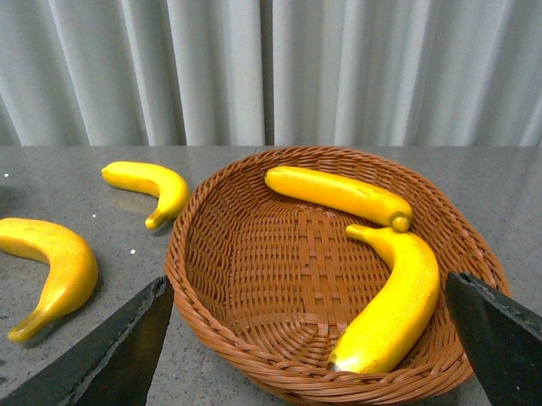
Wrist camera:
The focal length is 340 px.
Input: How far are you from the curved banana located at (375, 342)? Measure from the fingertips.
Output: The curved banana located at (375, 342) is located 5.5 inches from the end effector's fingertips.
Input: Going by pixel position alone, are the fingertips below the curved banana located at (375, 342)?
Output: No.
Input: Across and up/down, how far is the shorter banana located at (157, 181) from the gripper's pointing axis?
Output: The in-plane displacement from the gripper axis to the shorter banana located at (157, 181) amounts to 6.3 inches to the left and 4.9 inches down.
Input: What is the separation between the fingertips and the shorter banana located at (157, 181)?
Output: From the fingertips, the distance to the shorter banana located at (157, 181) comes to 15.2 inches.
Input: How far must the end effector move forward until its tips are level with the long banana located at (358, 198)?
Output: In the gripper's forward direction, the gap from the tips to the long banana located at (358, 198) measures 9.8 inches.
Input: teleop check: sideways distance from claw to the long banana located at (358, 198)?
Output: The lateral move that lines the hand up with the long banana located at (358, 198) is 3.4 inches to the right.
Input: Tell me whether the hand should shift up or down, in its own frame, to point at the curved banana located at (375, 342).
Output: In the gripper's own frame, pointing straight at the curved banana located at (375, 342) requires the gripper to move down.
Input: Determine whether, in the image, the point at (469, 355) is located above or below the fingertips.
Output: The point at (469, 355) appears below the fingertips in the image.
